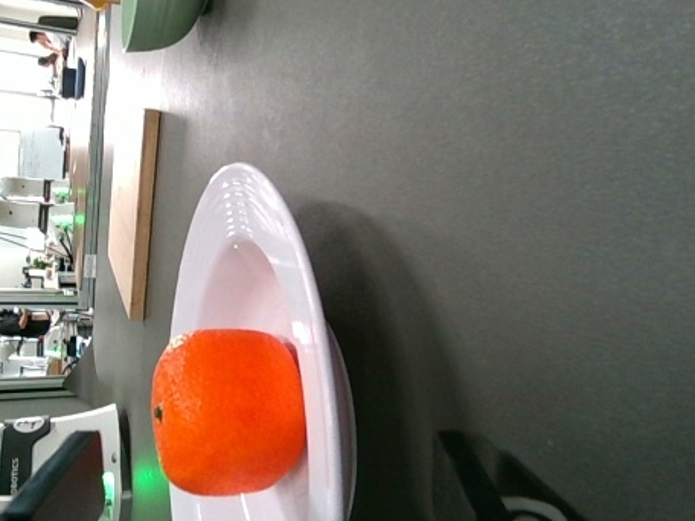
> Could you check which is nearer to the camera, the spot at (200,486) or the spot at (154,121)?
spot at (200,486)
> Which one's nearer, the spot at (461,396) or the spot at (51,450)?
spot at (461,396)
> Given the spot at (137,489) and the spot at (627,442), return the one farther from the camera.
spot at (137,489)
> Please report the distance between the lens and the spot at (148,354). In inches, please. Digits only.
24.7
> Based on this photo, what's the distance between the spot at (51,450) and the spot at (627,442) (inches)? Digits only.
30.1
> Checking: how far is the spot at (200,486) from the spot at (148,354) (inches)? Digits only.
16.9
